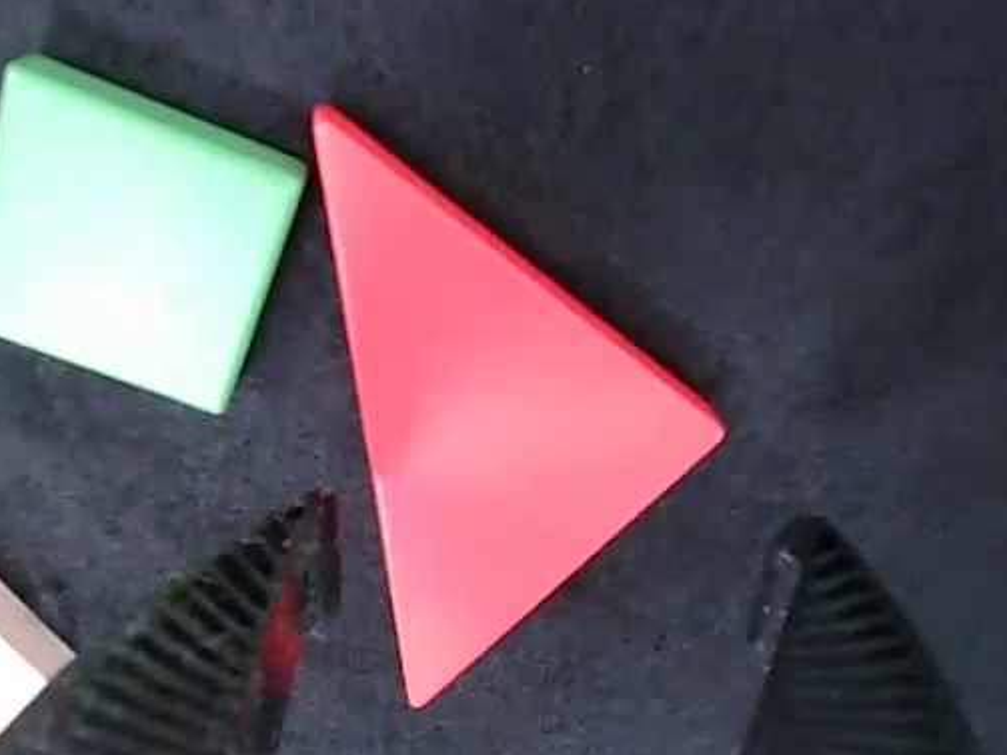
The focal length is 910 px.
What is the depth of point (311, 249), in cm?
12.3
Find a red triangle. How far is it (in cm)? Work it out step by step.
Pixel: (491, 431)
Edges: (359, 408), (653, 359)
Apparent size = √((653 - 359)² + (408 - 359)²) = 298 px
True size ≈ 4.2 cm
Depth = focal length × true size / apparent size = 910 × 4.2 / 298 = 12.8 cm
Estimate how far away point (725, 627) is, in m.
0.159
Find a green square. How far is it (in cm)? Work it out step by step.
Pixel: (129, 231)
Edges: (72, 362), (164, 104)
Apparent size = √((164 - 72)² + (362 - 104)²) = 274 px
True size ≈ 3.7 cm
Depth = focal length × true size / apparent size = 910 × 3.7 / 274 = 12.3 cm
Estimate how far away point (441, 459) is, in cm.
13.3
